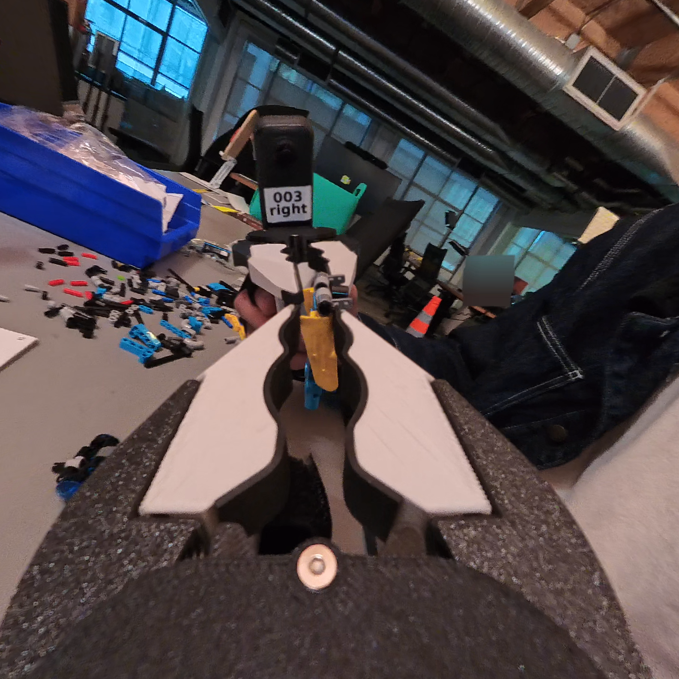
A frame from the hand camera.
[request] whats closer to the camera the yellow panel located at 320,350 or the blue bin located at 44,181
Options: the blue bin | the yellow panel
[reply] the yellow panel
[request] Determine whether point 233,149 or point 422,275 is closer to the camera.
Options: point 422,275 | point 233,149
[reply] point 233,149
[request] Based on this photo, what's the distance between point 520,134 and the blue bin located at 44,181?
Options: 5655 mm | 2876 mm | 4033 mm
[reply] 5655 mm
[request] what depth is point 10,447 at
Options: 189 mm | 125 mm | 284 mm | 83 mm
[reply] 189 mm
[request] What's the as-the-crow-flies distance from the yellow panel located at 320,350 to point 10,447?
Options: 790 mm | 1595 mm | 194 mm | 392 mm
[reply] 194 mm
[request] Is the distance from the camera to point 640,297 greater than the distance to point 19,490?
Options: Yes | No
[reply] Yes
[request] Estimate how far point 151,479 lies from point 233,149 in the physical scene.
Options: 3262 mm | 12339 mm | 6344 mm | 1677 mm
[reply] 1677 mm
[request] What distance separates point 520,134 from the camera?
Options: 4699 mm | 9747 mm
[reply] 4699 mm
